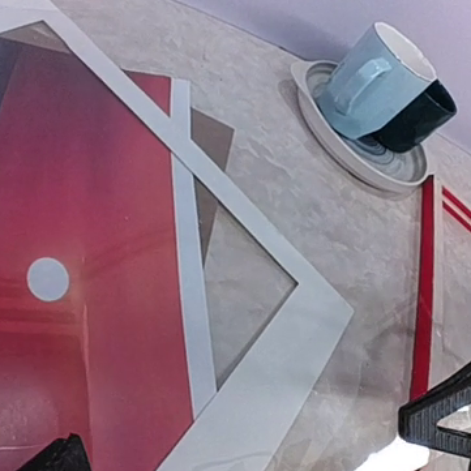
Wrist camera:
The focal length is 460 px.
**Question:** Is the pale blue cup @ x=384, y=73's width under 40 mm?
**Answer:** No

